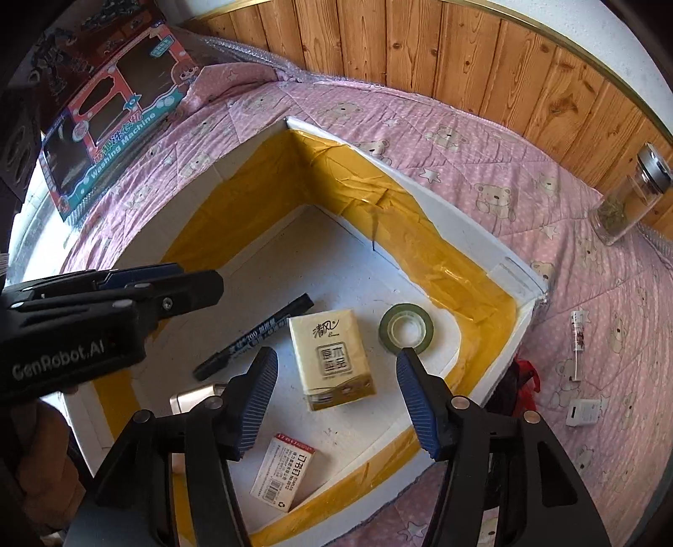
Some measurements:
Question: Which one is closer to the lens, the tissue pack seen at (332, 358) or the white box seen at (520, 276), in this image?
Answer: The white box

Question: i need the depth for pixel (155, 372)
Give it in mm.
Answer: 227 millimeters

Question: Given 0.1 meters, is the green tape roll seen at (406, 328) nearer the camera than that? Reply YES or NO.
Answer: NO

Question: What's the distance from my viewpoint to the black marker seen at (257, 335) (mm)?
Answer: 224 millimeters

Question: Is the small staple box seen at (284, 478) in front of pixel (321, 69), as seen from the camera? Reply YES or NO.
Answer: YES

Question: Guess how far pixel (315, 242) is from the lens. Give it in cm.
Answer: 26.5 centimeters

